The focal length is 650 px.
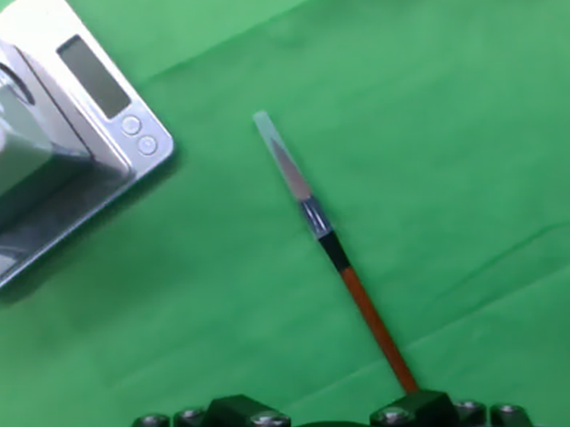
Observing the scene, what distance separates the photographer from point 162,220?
0.342 m

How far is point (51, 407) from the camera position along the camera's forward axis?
1.138ft

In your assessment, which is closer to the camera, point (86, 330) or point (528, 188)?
point (528, 188)

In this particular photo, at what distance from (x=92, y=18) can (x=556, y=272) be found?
0.267 meters

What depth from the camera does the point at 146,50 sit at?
1.120 feet

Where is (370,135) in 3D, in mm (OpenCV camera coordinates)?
(43, -40, 331)

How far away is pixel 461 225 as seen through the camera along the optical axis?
0.327 meters

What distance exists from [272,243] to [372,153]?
0.069 m

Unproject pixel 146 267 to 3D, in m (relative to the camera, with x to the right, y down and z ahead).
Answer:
(-0.070, 0.028, 0.343)

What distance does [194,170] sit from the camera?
34.0 centimetres

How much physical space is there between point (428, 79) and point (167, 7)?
0.447 ft

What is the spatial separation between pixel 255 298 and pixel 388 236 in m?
0.075

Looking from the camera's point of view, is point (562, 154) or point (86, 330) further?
point (86, 330)

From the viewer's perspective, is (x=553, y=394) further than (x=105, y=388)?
No

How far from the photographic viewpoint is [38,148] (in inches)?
10.63

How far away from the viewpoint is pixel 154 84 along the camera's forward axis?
13.44 inches

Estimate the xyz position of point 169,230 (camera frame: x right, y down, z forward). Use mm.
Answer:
(-59, 9, 342)

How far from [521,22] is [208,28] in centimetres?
15.8

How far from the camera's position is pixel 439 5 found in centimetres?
32.7

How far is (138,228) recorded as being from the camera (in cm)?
34.3
